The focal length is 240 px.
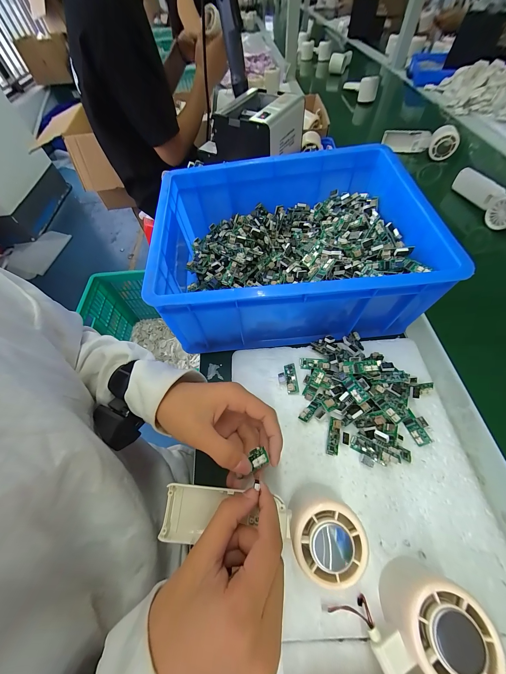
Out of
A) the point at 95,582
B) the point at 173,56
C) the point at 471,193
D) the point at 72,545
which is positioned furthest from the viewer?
the point at 173,56

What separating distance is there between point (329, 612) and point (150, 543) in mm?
184

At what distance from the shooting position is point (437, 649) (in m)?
0.151

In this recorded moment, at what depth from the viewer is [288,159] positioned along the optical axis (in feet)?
1.145

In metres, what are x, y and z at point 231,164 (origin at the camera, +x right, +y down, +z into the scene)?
(-0.033, -0.258, 0.352)

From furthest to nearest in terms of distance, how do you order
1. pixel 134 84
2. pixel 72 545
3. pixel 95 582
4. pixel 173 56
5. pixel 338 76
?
1. pixel 338 76
2. pixel 173 56
3. pixel 134 84
4. pixel 95 582
5. pixel 72 545

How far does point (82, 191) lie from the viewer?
205.8cm

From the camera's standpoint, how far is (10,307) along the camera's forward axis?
0.203m

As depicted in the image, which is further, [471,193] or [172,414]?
[471,193]

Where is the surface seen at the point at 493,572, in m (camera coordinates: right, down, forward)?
(0.207, 0.202, 0.203)

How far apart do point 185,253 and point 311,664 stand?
46.9 cm

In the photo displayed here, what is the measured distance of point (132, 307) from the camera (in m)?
1.070

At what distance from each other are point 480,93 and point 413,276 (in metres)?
0.910

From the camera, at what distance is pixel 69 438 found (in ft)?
0.621

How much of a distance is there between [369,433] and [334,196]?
1.164 feet

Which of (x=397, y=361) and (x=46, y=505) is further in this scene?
(x=397, y=361)

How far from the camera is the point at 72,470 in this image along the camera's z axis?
7.45 inches

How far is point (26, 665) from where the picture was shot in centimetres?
15.2

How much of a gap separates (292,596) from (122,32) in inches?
39.14

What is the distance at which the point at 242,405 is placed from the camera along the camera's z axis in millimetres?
230

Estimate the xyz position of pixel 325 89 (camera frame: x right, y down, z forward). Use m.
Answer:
(0.310, -1.058, 1.007)

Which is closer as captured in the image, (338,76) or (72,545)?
(72,545)

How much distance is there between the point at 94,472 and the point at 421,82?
1426 millimetres
